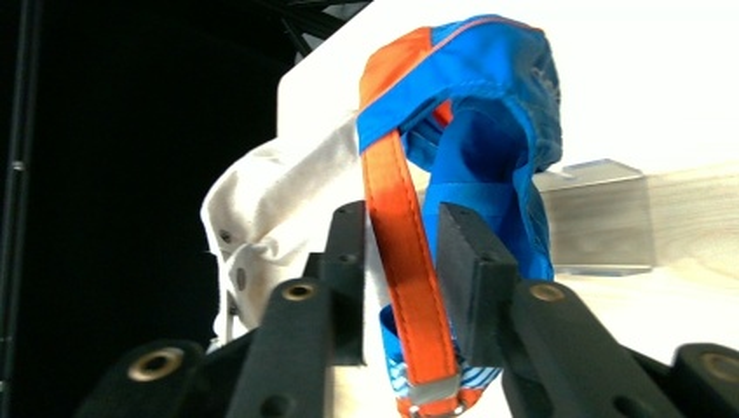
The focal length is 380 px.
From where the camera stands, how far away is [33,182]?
100.7cm

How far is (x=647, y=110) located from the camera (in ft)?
0.839

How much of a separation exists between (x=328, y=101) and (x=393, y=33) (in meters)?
0.149

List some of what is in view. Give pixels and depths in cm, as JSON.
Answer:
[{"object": "stand", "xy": [600, 216], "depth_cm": 27.6}, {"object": "orange strap", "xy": [401, 253], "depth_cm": 10.2}]

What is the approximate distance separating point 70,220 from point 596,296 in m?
1.273

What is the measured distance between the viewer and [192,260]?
1277 millimetres

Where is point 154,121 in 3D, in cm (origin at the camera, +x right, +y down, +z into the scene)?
(-70.5, -29.4, 124.1)

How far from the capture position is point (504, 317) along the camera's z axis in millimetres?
76

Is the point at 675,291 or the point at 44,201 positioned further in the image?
the point at 44,201

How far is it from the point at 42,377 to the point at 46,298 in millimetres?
202

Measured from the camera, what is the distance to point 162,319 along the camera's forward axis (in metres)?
1.195

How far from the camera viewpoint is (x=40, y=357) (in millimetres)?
986

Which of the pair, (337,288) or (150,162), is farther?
(150,162)

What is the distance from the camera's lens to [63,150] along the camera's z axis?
1.060m

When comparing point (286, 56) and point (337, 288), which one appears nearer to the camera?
point (337, 288)

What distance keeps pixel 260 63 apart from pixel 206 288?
0.923 meters

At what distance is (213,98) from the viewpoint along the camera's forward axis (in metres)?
1.395

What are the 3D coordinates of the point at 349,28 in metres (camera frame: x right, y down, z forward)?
(-0.026, -0.254, 0.529)
